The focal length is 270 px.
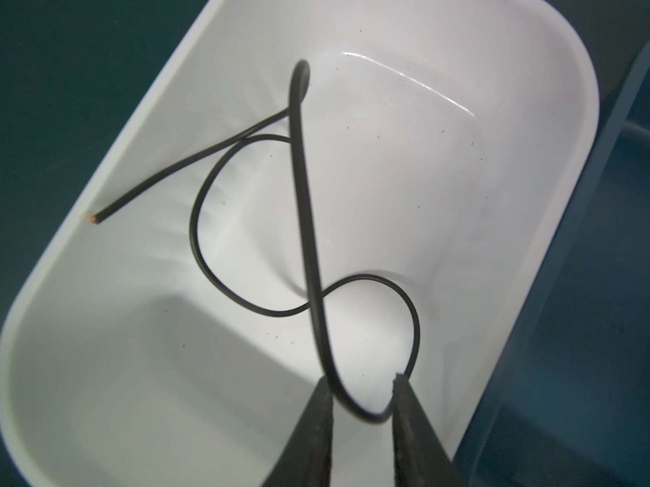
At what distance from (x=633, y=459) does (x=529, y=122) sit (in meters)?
0.171

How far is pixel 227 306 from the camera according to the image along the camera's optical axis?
169 mm

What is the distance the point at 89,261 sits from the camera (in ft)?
0.427

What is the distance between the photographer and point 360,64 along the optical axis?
16.1cm

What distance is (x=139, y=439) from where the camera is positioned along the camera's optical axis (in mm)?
130

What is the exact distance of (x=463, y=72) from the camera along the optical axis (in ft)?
0.448

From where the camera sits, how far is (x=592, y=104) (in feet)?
0.292

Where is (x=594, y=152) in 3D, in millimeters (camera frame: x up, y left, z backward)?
(31, -97, -85)

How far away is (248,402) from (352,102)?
172mm

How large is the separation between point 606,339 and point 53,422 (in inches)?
9.99

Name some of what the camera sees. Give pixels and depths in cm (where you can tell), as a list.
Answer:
- black cable (303,189)
- white tray (128,380): 14.3 cm

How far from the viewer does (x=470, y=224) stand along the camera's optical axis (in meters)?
0.143

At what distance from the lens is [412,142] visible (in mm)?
158

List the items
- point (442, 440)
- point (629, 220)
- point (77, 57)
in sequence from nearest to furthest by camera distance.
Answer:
point (442, 440)
point (629, 220)
point (77, 57)

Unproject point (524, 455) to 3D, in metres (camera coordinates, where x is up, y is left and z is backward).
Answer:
(-0.104, -0.104, -0.132)

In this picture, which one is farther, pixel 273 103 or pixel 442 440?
pixel 273 103

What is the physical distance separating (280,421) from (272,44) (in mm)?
186

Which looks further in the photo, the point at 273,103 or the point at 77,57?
the point at 77,57
